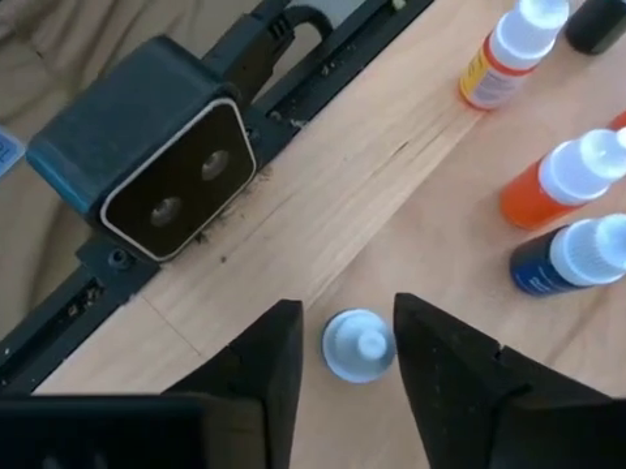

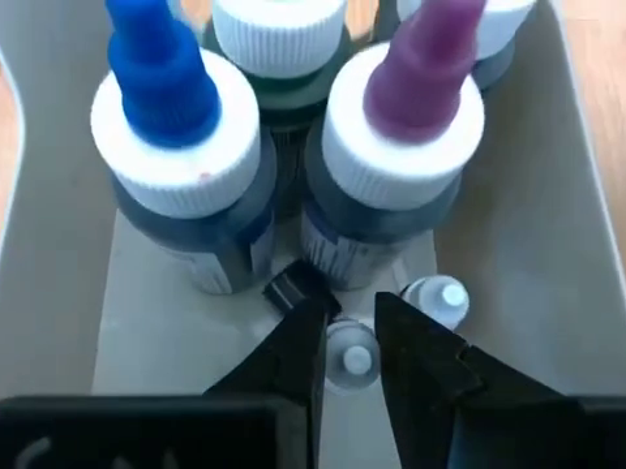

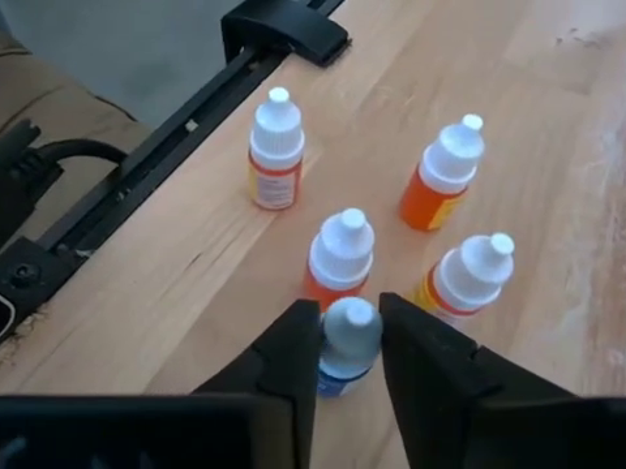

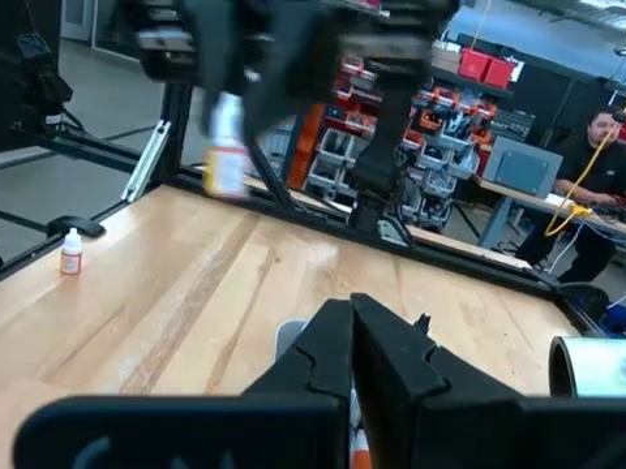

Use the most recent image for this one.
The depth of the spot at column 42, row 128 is 73.0 centimeters.
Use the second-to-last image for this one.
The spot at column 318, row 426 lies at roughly 12.4 centimeters from the camera.
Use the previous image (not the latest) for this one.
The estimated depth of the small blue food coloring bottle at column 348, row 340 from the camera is 9.7 centimeters.
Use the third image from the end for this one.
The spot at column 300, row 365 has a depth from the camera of 6.8 centimeters.
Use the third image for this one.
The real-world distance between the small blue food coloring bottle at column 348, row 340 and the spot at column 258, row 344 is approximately 2.8 centimeters.
